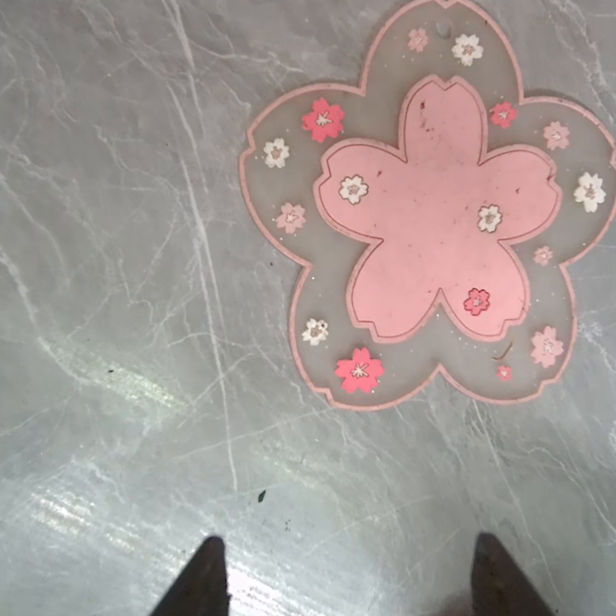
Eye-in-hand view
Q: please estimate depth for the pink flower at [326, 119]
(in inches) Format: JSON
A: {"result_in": 7.5}
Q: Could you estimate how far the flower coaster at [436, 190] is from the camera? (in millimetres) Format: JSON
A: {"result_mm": 201}
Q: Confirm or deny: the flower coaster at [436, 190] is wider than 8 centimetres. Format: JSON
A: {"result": true}
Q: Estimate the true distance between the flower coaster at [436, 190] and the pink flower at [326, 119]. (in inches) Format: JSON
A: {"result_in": 2.0}
